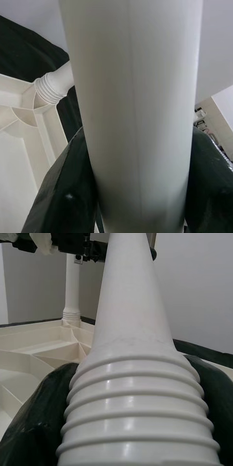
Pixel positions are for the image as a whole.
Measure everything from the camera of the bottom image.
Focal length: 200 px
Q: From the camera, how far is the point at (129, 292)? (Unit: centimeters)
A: 8.3 centimeters, roughly.
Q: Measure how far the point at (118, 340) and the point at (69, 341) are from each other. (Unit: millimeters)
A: I'd say 436 millimeters.
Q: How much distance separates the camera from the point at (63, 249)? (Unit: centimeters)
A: Somewhere near 19.4 centimeters.
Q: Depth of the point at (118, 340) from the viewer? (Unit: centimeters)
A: I'd estimate 6.6 centimeters.
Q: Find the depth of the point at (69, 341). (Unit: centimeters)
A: I'd say 48.5 centimeters.
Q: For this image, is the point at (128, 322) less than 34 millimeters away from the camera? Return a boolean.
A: False
